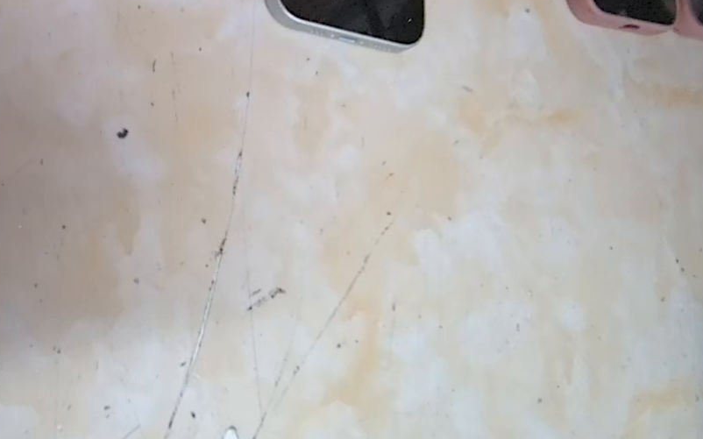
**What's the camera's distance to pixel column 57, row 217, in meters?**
0.163 meters

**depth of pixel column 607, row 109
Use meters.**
0.334 meters

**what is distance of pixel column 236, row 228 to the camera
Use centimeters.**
20.1 centimeters

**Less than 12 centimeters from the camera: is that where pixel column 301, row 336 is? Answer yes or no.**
No

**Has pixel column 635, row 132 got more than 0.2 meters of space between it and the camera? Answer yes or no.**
Yes

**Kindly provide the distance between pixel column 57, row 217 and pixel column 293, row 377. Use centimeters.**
9.6 centimeters

